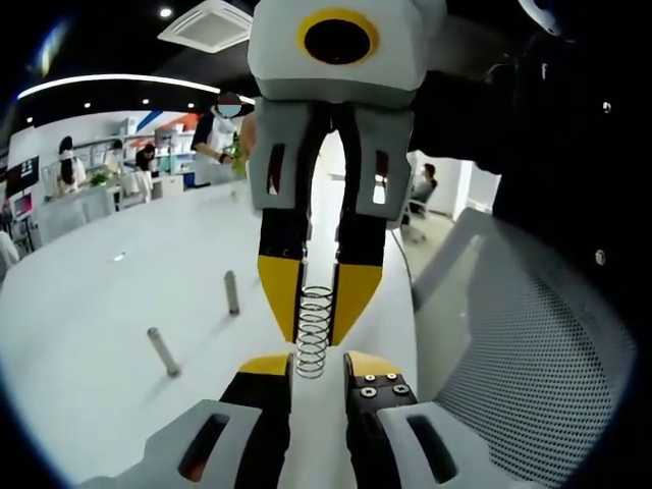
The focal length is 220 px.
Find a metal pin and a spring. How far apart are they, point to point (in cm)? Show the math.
Metal pin: pixel (232, 293), depth ≈ 23.9 cm
Spring: pixel (314, 329), depth ≈ 10.5 cm
Difference across the image ≈ 10.4 cm
Depth difference = 23.9 − 10.5 = 13.4 cm
Distance = √(difference across the image² + depth difference²) = √(10.4² + 13.4²) = 17.0 cm
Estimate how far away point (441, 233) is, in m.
3.380
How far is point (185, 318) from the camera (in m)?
0.223
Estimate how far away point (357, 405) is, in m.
0.064
